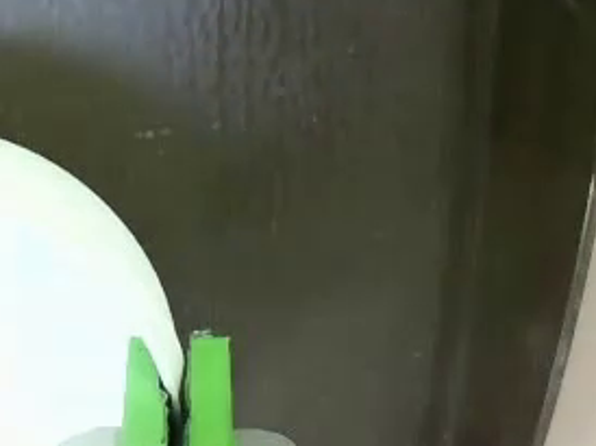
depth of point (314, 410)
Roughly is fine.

about 9 inches

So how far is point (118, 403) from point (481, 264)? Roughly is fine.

about 4 inches

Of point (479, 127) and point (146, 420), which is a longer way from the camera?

point (479, 127)

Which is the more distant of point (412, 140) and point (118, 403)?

point (412, 140)

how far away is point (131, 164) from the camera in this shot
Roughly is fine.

about 7 inches

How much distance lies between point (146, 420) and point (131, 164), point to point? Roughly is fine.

about 3 inches

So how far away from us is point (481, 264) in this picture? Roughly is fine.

about 8 inches

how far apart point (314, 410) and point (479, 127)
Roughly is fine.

about 4 inches

